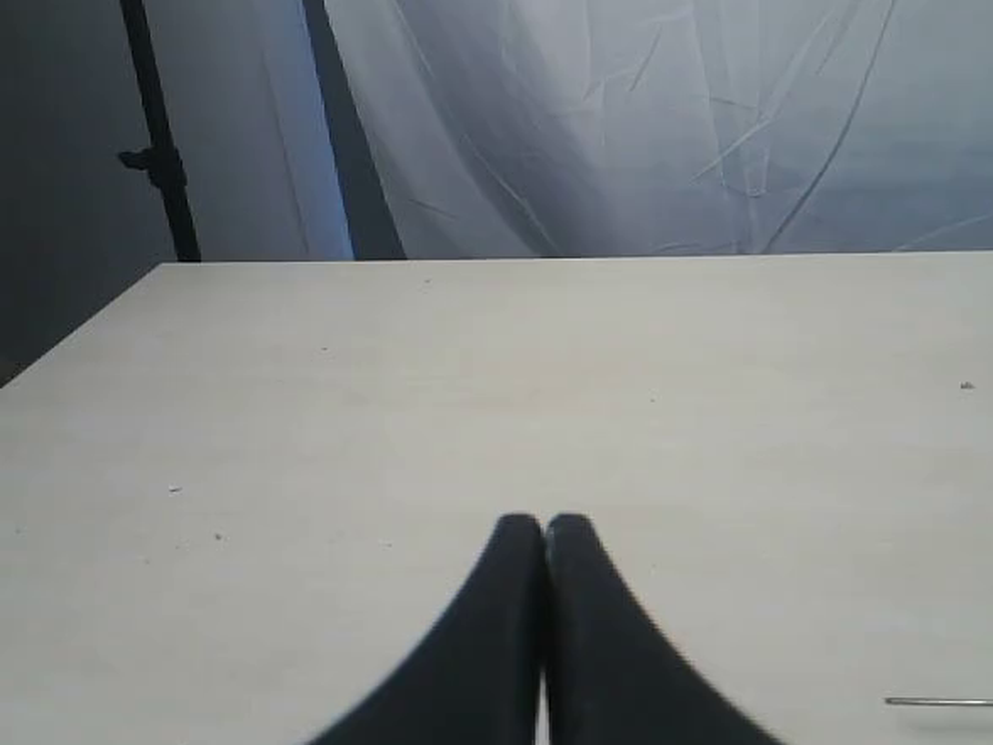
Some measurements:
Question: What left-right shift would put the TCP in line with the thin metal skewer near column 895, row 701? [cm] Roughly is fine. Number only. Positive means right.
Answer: 13

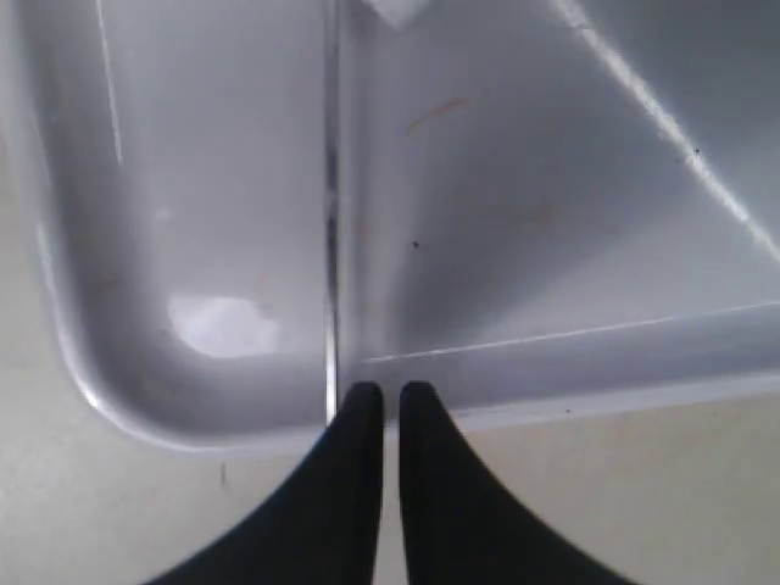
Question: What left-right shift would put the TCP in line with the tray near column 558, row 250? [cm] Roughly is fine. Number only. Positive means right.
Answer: 4

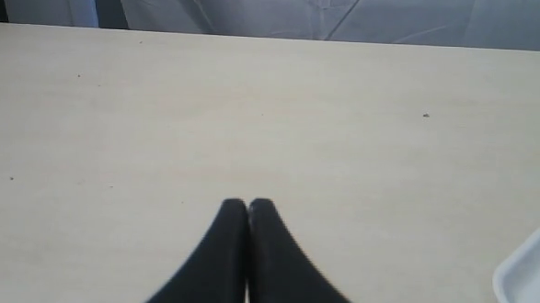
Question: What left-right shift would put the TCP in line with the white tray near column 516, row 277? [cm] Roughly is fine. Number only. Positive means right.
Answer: 19

